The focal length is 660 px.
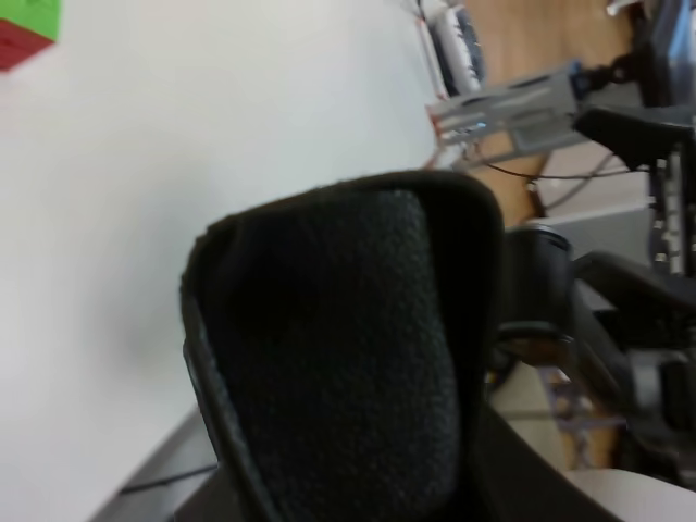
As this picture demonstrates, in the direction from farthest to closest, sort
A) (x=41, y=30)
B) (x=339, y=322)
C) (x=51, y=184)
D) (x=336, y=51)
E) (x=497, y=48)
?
(x=497, y=48) → (x=336, y=51) → (x=51, y=184) → (x=41, y=30) → (x=339, y=322)

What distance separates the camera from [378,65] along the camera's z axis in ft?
2.408

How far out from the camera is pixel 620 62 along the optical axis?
733 mm

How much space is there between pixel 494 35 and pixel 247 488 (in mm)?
1289

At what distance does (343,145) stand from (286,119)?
84mm

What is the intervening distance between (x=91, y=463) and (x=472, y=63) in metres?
0.696

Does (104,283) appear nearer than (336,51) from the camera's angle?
Yes

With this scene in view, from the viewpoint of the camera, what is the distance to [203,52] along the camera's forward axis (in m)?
0.518

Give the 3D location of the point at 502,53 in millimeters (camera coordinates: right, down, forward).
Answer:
(289, -397, 1271)

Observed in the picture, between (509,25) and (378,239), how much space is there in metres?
1.373

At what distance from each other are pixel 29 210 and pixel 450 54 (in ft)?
2.027

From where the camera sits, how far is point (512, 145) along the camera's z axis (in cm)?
87.4

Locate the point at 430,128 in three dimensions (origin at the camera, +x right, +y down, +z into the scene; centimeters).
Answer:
(9.6, -16.4, 81.3)

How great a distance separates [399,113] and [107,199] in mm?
410

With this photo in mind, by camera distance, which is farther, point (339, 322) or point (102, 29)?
point (102, 29)

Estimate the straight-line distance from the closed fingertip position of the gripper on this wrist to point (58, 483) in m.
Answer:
0.321

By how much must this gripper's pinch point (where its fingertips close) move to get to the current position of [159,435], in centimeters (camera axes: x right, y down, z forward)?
(-12.9, 8.5, 31.5)

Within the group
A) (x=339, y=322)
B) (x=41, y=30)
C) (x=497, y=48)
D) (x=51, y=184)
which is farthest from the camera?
(x=497, y=48)

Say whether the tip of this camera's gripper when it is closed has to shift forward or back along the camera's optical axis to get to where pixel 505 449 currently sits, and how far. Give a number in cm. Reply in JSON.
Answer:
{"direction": "back", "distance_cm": 3.2}

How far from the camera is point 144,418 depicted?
0.428 m

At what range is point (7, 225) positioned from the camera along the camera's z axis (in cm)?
37.4

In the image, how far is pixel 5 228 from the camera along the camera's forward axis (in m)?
0.373

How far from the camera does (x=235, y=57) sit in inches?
21.51

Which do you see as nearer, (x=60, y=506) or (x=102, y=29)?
(x=60, y=506)

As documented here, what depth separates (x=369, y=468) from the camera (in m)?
0.073

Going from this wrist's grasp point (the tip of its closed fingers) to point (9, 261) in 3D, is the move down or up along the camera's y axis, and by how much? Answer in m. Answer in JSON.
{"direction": "up", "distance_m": 0.028}

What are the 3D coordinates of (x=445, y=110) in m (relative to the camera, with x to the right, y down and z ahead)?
(0.116, -0.188, 0.823)
